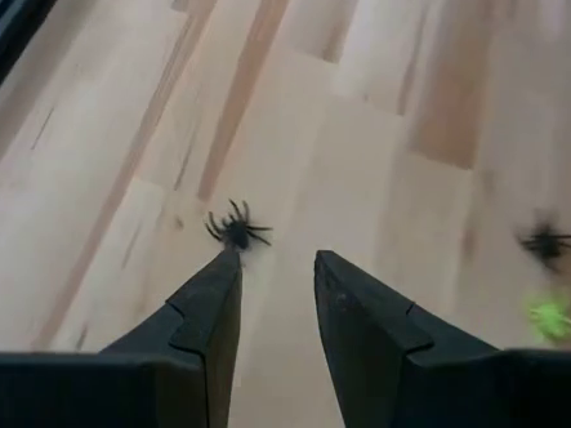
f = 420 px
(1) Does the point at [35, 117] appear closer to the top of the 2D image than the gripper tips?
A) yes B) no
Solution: A)
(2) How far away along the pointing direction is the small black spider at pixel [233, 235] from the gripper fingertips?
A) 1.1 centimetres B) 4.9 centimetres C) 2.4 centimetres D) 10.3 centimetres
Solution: D)
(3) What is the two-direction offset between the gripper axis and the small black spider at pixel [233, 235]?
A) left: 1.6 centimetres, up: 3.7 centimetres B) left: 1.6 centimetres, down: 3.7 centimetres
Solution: B)
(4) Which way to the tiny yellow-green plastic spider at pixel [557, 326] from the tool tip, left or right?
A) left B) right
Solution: B)
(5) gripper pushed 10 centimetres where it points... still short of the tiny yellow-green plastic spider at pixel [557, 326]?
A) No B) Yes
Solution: A)
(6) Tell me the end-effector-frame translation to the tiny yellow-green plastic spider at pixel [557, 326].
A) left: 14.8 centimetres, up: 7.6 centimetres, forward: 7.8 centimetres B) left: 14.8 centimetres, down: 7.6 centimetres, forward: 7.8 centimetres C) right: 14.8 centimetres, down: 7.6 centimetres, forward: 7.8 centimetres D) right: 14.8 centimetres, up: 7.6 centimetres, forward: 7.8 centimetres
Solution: C)
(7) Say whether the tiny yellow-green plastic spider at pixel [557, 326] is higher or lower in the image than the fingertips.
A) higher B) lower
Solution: B)
